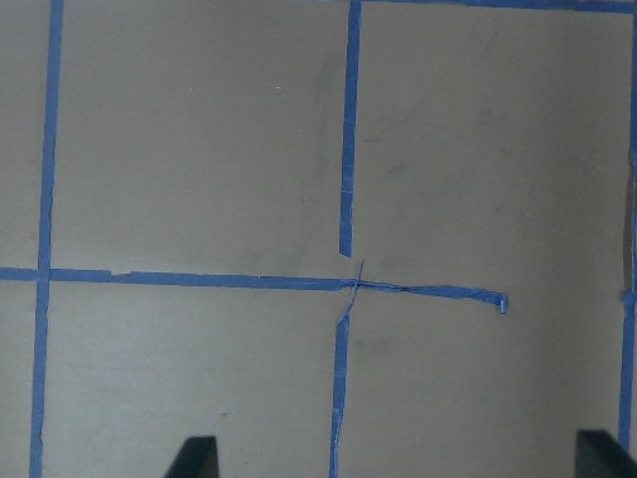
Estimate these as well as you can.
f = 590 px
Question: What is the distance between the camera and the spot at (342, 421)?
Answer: About 48.2cm from the camera.

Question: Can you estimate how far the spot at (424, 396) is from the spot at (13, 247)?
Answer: It comes to 35.7cm.

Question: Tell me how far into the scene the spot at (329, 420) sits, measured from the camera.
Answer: Close to 48.3cm.

